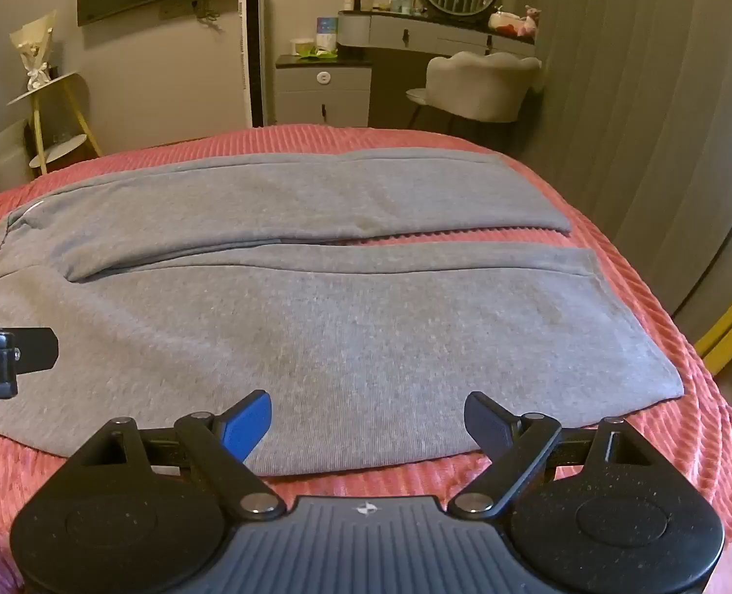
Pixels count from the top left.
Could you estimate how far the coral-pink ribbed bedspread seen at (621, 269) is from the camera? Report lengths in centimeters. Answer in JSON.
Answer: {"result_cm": 44.3}
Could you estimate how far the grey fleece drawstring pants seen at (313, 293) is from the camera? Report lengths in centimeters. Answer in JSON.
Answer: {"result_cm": 36.0}
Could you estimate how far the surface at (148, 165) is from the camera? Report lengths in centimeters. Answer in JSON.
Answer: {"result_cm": 55.6}
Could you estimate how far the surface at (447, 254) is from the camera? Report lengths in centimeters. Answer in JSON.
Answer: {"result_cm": 40.8}
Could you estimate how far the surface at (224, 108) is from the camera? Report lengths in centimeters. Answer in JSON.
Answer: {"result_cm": 167.7}
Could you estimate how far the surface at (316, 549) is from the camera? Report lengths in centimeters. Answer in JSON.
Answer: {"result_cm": 4.7}
